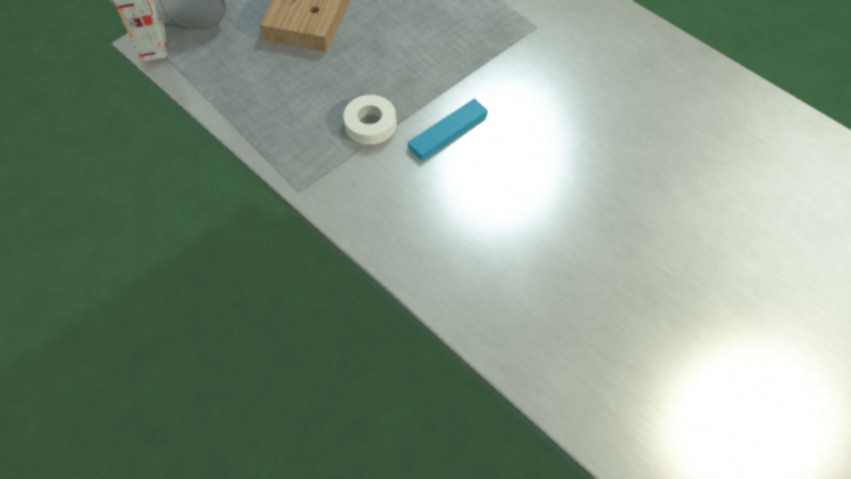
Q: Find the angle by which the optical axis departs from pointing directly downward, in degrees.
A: 31
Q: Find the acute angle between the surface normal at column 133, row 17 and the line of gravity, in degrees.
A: 90
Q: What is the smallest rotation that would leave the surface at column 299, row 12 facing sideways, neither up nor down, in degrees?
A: 89
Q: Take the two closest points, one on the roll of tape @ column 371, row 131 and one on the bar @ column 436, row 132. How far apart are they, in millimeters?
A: 28
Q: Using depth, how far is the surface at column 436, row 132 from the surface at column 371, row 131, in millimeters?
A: 83
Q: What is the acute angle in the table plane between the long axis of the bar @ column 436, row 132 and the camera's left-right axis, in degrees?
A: 40
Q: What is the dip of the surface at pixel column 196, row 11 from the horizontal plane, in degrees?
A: 90
